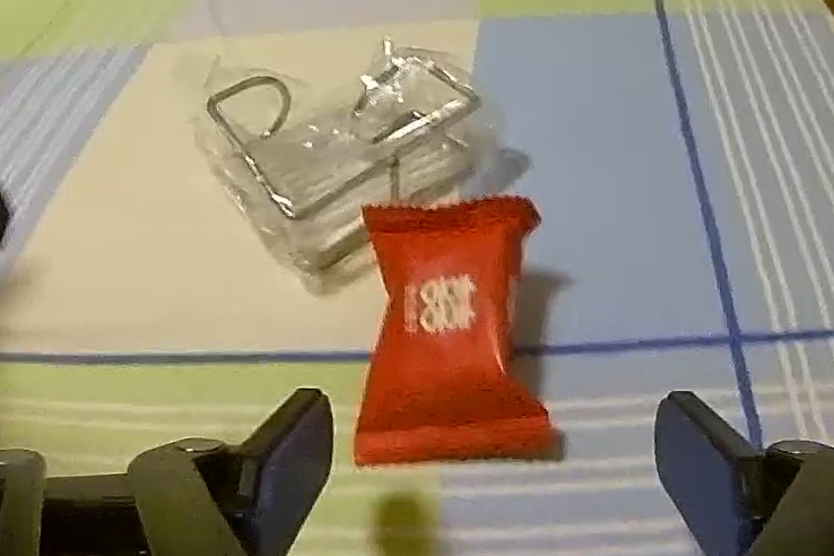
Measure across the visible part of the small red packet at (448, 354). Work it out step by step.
Physical size ≈ 6.2 cm
Opposite edges: (441, 207), (454, 457)
Apparent size = √((454 − 441)² + (457 − 207)²) = 250 px
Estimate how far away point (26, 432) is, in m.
0.198
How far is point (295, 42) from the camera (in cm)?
34.0
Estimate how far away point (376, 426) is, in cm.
19.3
